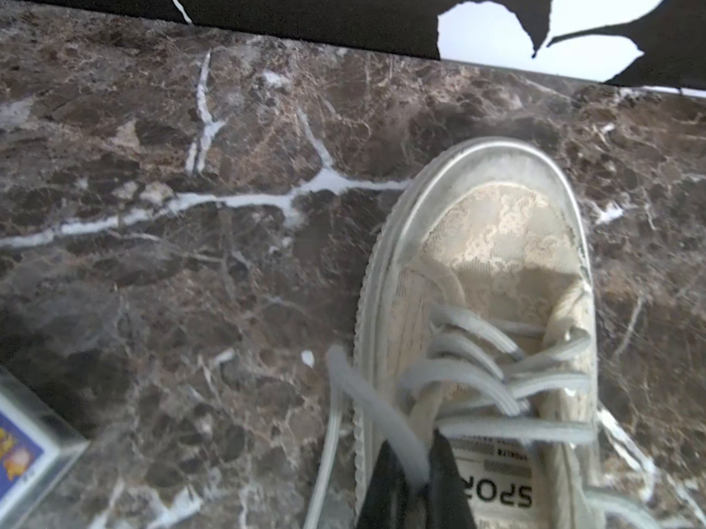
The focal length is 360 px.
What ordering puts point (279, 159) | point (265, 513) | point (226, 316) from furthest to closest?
point (279, 159) → point (226, 316) → point (265, 513)

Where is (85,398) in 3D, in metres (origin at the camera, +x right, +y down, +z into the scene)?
(-0.110, 0.052, 0.173)

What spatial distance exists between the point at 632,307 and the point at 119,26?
1.056 feet

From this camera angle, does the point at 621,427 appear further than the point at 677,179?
No

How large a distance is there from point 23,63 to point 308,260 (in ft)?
0.601

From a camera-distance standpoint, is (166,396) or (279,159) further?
(279,159)

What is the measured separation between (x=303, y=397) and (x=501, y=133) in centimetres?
17.3

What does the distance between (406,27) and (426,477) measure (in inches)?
9.11

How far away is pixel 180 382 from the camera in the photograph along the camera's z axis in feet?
0.569

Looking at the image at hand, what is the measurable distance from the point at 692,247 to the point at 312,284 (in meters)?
0.218

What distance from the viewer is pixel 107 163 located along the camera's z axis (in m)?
0.201

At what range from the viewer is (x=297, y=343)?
17.7 centimetres

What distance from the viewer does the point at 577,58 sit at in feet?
0.725

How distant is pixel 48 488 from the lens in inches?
6.40

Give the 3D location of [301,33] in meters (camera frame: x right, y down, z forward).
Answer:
(-0.031, -0.138, 0.232)

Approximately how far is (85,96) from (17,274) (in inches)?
3.58

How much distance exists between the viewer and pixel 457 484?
0.248 ft

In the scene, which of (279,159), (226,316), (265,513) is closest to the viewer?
(265,513)

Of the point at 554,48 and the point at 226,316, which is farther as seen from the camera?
the point at 554,48

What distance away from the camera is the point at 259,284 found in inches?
7.23

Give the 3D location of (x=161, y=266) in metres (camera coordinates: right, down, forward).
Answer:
(-0.088, 0.000, 0.187)

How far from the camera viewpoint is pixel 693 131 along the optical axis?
0.669 ft

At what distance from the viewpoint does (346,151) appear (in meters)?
0.202
